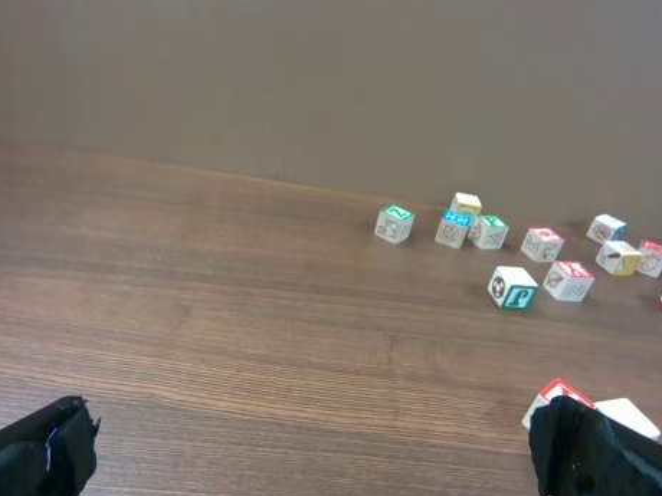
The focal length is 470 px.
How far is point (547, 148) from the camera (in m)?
0.592
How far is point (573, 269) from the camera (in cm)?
47.5
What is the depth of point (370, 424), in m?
0.308
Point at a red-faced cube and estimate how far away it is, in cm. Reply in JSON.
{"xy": [656, 253], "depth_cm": 54.4}
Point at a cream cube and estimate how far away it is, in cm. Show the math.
Pixel: (541, 246)
Edge pixels: (534, 260), (550, 228)
Size in the image = √((550 − 534)² + (260 − 228)²) = 36 px
True size ≈ 4.3 cm
Depth = focal length × true size ÷ size in the image = 470 × 4.3 ÷ 36 = 56.1 cm
